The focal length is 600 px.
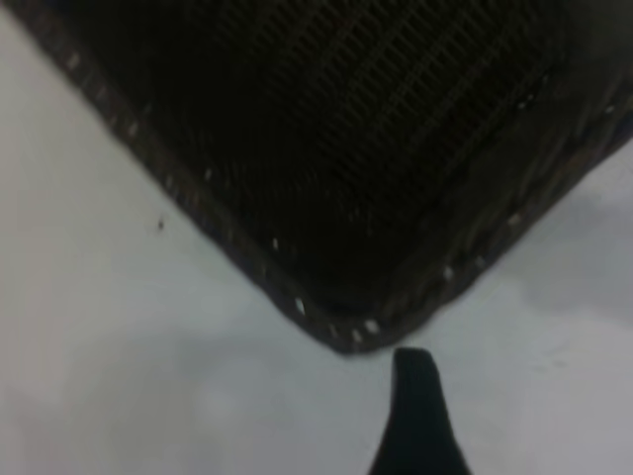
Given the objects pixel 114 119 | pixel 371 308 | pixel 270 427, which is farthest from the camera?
pixel 270 427

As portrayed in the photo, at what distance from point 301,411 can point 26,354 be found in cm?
21.1

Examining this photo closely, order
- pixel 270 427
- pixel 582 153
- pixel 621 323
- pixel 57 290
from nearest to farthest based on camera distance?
pixel 582 153
pixel 621 323
pixel 270 427
pixel 57 290

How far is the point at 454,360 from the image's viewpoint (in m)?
0.31

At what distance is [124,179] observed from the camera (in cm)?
37.7

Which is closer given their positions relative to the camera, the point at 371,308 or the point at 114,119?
the point at 371,308

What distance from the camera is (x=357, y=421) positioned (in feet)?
1.11

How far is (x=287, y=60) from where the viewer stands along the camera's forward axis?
321mm

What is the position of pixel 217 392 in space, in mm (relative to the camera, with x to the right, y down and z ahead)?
(-58, 92, 371)

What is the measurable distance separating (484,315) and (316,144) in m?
0.12

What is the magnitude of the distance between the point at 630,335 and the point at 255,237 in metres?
0.18

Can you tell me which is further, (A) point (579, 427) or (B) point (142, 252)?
(B) point (142, 252)

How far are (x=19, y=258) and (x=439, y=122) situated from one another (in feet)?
0.98

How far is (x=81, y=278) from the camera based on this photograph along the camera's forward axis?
39.9cm

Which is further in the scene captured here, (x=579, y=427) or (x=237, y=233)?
(x=579, y=427)

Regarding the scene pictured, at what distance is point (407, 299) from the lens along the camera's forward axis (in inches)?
8.06

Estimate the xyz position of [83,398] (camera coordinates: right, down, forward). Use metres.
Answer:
(-0.155, 0.106, 0.413)

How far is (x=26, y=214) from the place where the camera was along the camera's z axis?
410 millimetres

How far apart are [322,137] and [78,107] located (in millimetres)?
168

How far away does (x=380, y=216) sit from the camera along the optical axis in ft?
1.03

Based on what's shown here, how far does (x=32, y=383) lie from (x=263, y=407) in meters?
0.18

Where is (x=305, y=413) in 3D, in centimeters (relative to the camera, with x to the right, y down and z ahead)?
(-0.3, 9.9, 34.9)

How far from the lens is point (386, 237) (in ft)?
1.02
